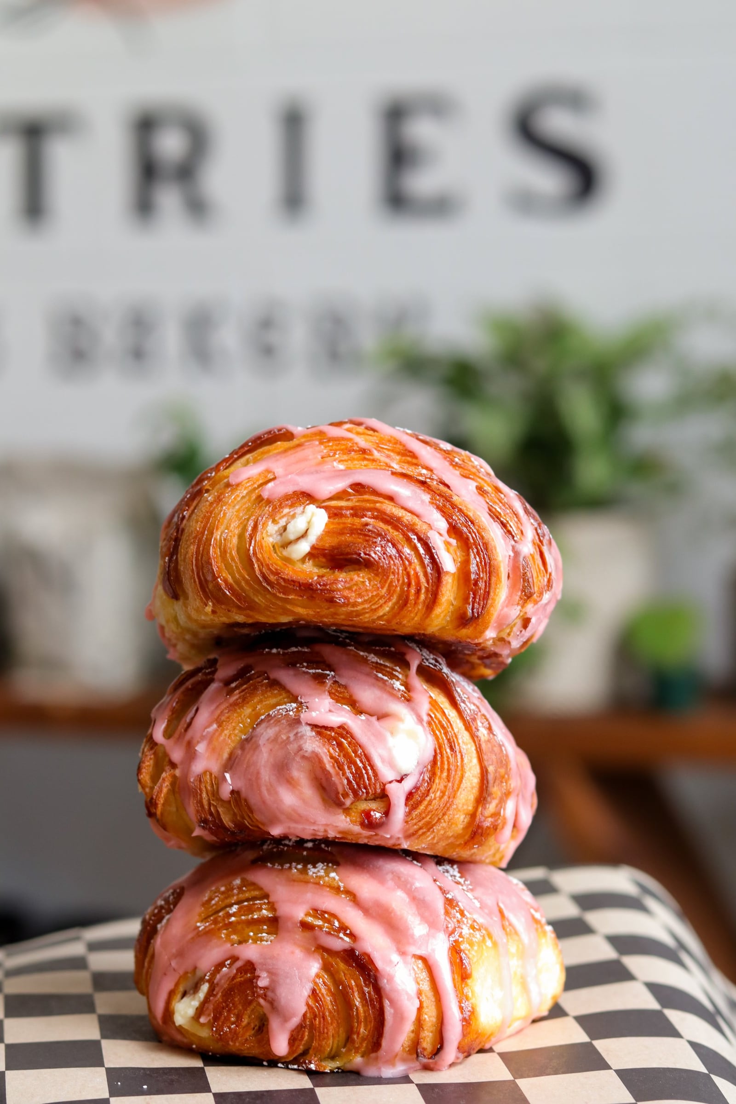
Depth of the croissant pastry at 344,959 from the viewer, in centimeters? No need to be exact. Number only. 46
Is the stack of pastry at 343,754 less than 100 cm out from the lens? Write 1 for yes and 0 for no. 1
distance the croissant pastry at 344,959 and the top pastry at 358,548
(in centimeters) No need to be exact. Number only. 10
